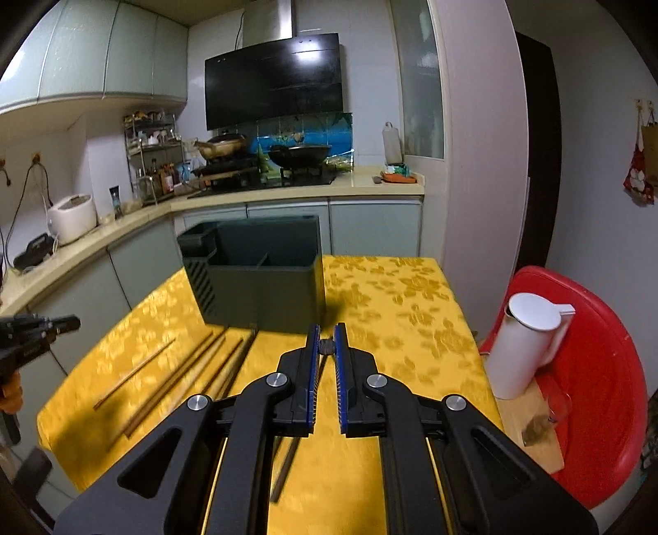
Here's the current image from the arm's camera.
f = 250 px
What distance is the surface at (496, 120) from the camera at, in centimetres?
=> 53.9 cm
What distance is the surface at (311, 187) from the camera at, in centimetres?
=> 99.4 cm
What distance is the surface at (458, 266) from the camera at, in centimetres?
=> 77.3 cm
What distance is the surface at (218, 116) from the camera at, in centimetres?
=> 122.1 cm
What distance is the surface at (167, 177) from the camera at, in centimetres?
=> 127.0 cm
What distance is the surface at (228, 142) from the camera at, in centimetres?
=> 109.8 cm
So how far away from us is the surface at (339, 234) in this picture, in centimetres?
=> 105.6 cm
